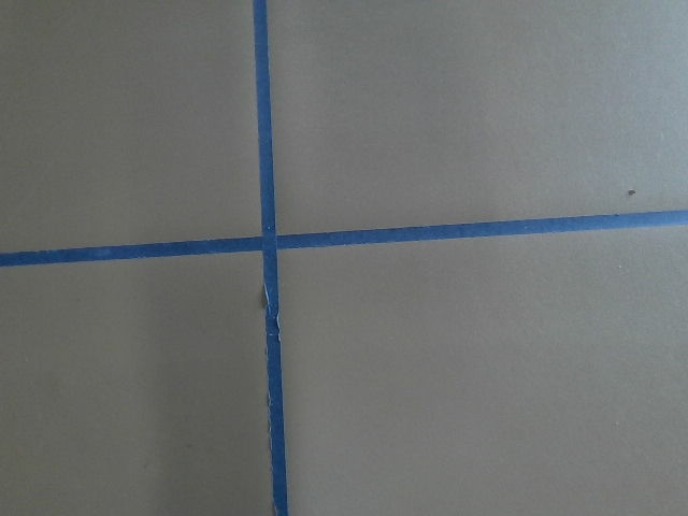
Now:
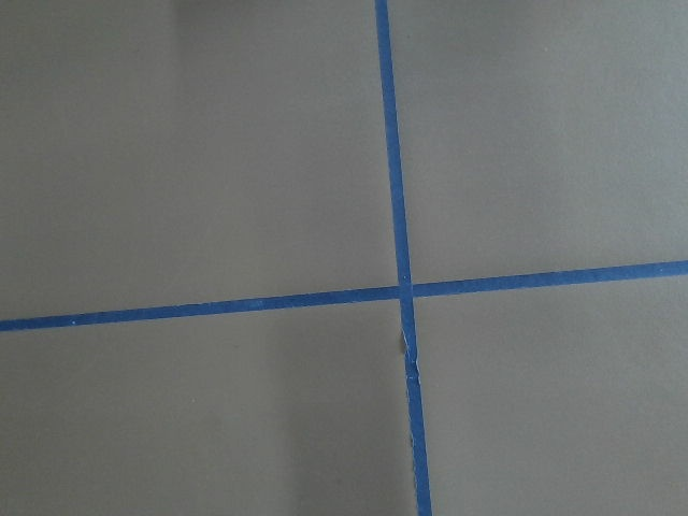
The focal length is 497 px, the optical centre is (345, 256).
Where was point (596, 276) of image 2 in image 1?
[462, 232]
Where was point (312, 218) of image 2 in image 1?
[169, 159]
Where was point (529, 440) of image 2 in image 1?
[388, 397]
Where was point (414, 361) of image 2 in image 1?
[275, 317]
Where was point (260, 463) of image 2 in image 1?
[102, 428]
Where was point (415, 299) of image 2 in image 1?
[279, 251]
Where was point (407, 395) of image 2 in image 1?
[266, 352]
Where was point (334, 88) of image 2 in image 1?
[200, 15]
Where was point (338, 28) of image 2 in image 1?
out of view
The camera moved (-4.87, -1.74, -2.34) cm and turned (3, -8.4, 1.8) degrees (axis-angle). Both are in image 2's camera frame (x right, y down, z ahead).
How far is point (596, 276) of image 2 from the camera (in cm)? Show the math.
Same point in image 1: (462, 232)
Lens distortion: small
With the camera's turn undone = (462, 232) rotated by (-3, 8.4, -1.8) degrees = (542, 253)
Shift in x = 542 - 596 = -54 px
Pixels from centre = 542 - 345 = 197 px
Depth = (focal length × move right - pixels from centre × move ahead) / shift = (497 × (-4.87) - 197 × (-2.34)) / (-54) = (-2420.39 - (-460.98)) / (-54) = -1959.41 / (-54) = 36.3 cm
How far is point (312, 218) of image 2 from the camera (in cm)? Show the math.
Same point in image 1: (169, 159)
Lens distortion: small
With the camera's turn undone = (169, 159) rotated by (-3, 8.4, -1.8) degrees = (246, 193)
Shift in x = 246 - 312 = -66 px
Pixels from centre = 246 - 345 = -99 px
Depth = (focal length × move right - pixels from centre × move ahead) / shift = (497 × (-4.87) - (-99) × (-2.34)) / (-66) = (-2420.39 - 231.66) / (-66) = -2652.05 / (-66) = 40.2 cm
